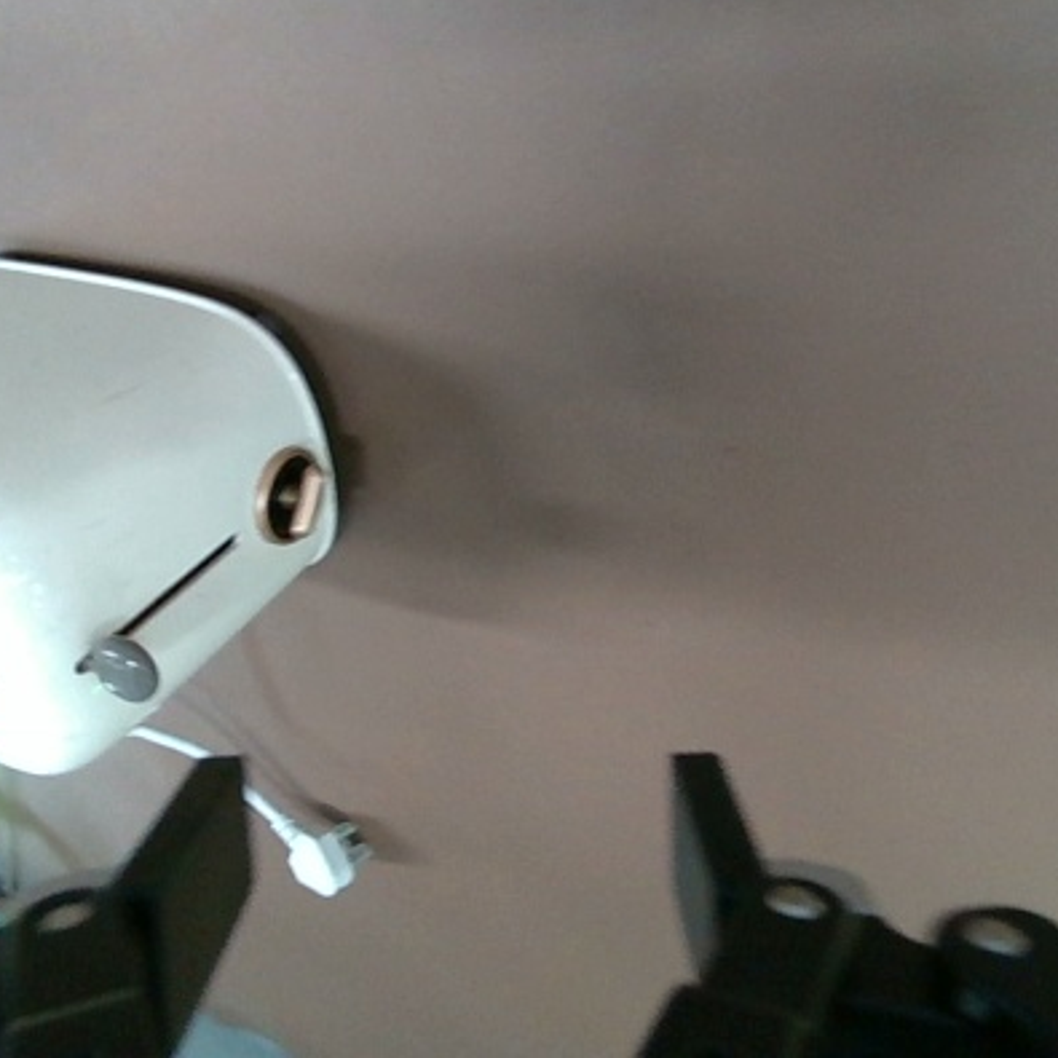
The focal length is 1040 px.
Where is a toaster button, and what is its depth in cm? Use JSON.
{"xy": [121, 665], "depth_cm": 32.6}
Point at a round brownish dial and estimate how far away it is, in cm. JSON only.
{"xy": [293, 499], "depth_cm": 40.9}
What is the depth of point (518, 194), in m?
0.347
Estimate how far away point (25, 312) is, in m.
0.416
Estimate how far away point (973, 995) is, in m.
0.091
